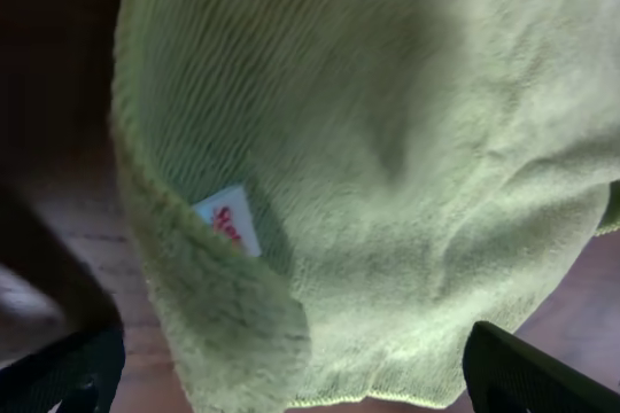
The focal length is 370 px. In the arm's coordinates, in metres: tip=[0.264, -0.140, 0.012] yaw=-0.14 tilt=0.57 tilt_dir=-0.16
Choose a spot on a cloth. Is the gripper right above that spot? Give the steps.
Cloth: at (410, 121)
Where the gripper would land: (243, 286)
Gap right in the picture ~ 0.061 m
Gap up in the picture ~ 0.044 m
Picture right, in the arm's axes = (cos(yaw), sin(yaw)) = (cos(-0.14), sin(-0.14)) = (0.990, -0.140)
Picture up, in the arm's axes = (-sin(yaw), cos(yaw)) = (0.140, 0.990)
Move = gap right * picture right + gap up * picture up = 0.061 * (0.990, -0.140) + 0.044 * (0.140, 0.990) = (0.067, 0.035) m
Goal = tip + move = (0.264, -0.140) + (0.067, 0.035) = (0.331, -0.105) m
Distance to move = sqrt(0.067**2 + 0.035**2) = 0.076 m
Lined up (within 0.02 m)? 0.076 >= 0.02, so no
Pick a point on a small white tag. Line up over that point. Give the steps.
Small white tag: at (224, 212)
Where the gripper would land: (243, 286)
Gap right in the picture ~ -0.005 m
Gap up in the picture ~ 0.028 m
Picture right, in the arm's axes = (cos(yaw), sin(yaw)) = (cos(-0.14), sin(-0.14)) = (0.990, -0.140)
Picture up, in the arm's axes = (-sin(yaw), cos(yaw)) = (0.140, 0.990)
Move = gap right * picture right + gap up * picture up = -0.005 * (0.990, -0.140) + 0.028 * (0.140, 0.990) = (-0.001, 0.028) m
Goal = tip + move = (0.264, -0.140) + (-0.001, 0.028) = (0.263, -0.112) m
Distance to move = sqrt((-0.001)**2 + 0.028**2) = 0.028 m
Lined up before the move (within 0.02 m)? 0.028 >= 0.02, so no
